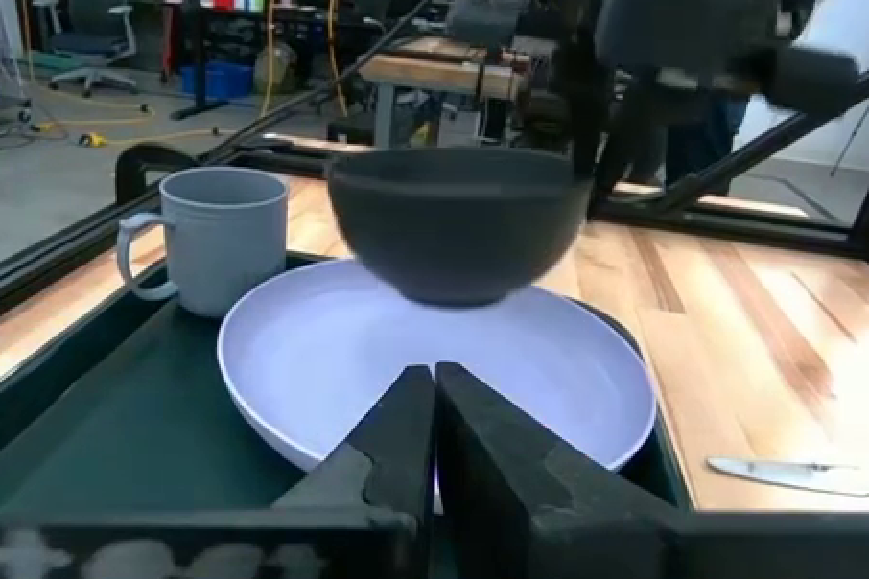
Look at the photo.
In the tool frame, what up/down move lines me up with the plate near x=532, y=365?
6 inches down

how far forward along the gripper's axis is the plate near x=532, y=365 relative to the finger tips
11 inches

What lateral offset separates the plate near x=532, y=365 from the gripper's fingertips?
4 inches right

